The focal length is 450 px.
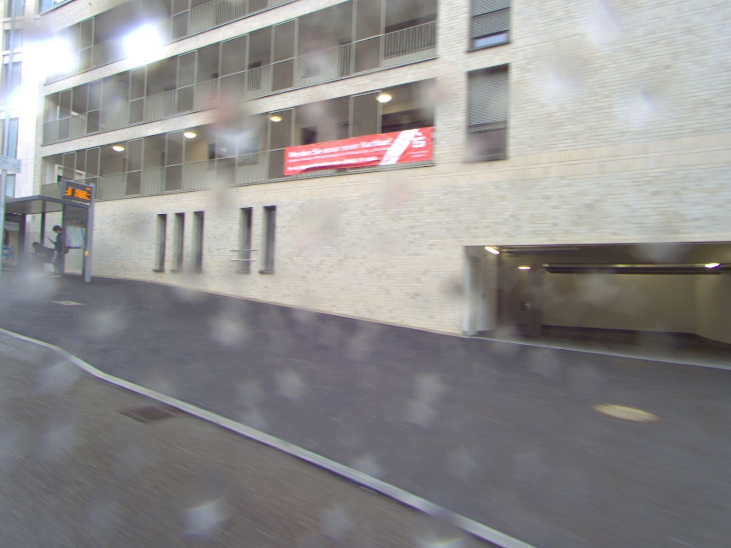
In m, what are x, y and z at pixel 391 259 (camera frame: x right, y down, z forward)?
(0.73, -0.40, 12.90)

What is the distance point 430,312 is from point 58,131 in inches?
778

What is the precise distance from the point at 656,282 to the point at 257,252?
17.9 m

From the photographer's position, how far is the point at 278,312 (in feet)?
41.5

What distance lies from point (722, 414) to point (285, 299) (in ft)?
36.5

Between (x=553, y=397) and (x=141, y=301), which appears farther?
(x=141, y=301)

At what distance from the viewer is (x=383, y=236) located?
13074 millimetres

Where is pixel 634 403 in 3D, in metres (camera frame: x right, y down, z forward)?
(3.84, 1.79, 6.55)

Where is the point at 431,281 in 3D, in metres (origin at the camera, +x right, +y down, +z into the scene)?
(1.78, 0.20, 12.33)

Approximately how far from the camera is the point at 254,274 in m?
15.1

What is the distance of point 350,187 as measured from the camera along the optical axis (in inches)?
537

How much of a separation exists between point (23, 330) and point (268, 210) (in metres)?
8.95

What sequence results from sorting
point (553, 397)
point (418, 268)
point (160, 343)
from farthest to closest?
1. point (418, 268)
2. point (160, 343)
3. point (553, 397)

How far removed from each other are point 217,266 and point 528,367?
11291 millimetres

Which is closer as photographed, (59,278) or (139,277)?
(59,278)

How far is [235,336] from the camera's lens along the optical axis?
8.95 metres

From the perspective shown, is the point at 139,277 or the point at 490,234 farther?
the point at 139,277

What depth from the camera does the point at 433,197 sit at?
40.8ft

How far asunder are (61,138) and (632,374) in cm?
2401

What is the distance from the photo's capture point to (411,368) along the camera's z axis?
7623 millimetres

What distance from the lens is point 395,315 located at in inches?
502

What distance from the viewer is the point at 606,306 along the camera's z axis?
21818 millimetres

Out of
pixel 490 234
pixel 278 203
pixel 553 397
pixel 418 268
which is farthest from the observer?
pixel 278 203
